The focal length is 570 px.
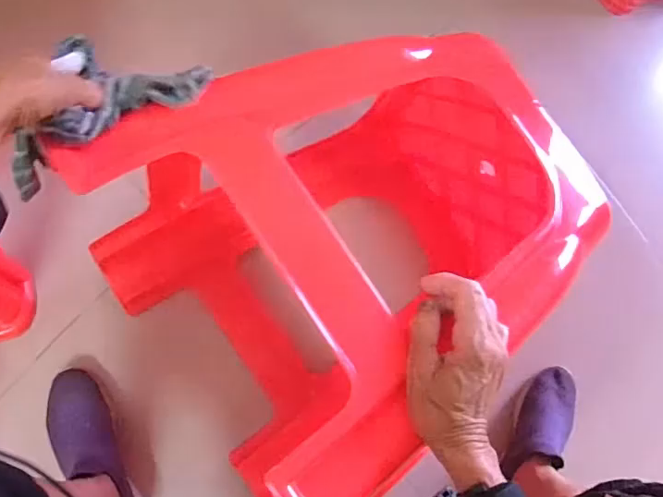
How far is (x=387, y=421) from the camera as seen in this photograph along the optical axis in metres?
0.40

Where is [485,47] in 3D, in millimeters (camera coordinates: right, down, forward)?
(168, -229, 591)

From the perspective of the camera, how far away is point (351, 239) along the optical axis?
81.2cm

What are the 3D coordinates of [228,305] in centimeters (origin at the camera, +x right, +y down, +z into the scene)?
(-13.3, 7.3, 73.1)

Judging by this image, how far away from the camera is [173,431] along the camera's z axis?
70.0cm

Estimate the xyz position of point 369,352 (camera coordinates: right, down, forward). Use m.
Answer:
(0.027, 0.073, 0.398)

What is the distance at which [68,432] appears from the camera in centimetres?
62.0

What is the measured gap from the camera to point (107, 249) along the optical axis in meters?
0.68

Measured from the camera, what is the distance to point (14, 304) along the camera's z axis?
0.70m

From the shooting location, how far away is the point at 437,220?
31.99 inches

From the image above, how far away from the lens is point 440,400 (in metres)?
0.38

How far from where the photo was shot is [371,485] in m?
0.39

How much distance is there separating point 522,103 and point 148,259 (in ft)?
1.59
